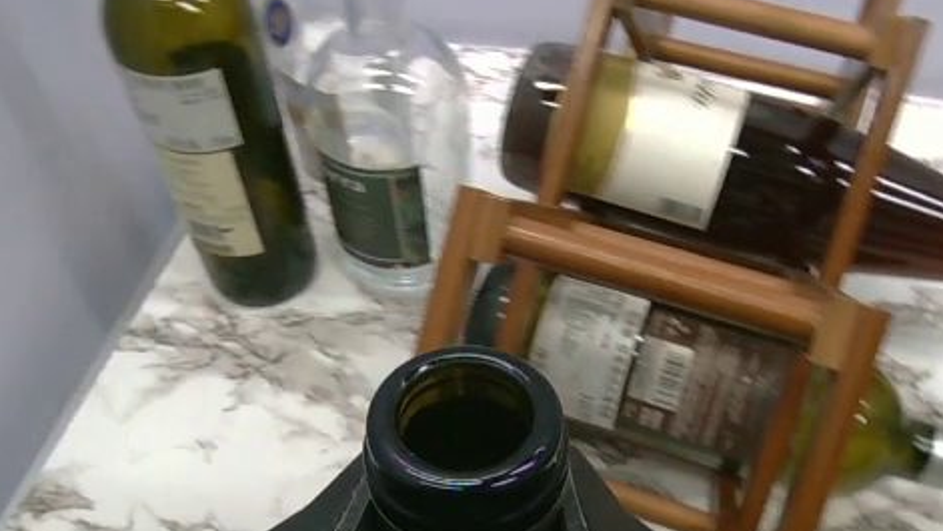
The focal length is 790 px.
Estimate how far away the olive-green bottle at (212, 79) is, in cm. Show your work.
Real size ≈ 6.7 cm
Opposite edges: (135, 105), (262, 63)
Apparent size = √((262 − 135)² + (105 − 63)²) = 134 px
Distance from the camera = focal length × real size / apparent size = 790 × 6.7 / 134 = 39.5 cm
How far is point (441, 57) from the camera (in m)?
0.43
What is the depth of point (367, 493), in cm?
11.4
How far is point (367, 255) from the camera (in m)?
0.49
